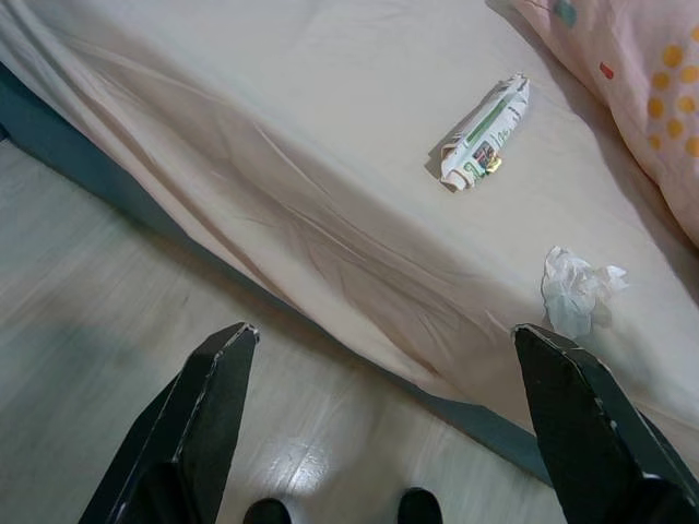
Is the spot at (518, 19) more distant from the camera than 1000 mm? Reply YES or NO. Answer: NO.
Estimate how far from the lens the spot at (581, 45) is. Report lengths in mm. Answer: 426 mm.
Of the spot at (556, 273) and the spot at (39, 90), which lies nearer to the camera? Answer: The spot at (556, 273).
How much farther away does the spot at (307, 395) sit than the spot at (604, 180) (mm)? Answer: 265 mm.
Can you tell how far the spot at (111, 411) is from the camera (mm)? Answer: 635 mm.
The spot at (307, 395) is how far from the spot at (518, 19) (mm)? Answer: 576 mm.
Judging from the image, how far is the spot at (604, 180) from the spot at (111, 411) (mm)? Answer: 690 mm.
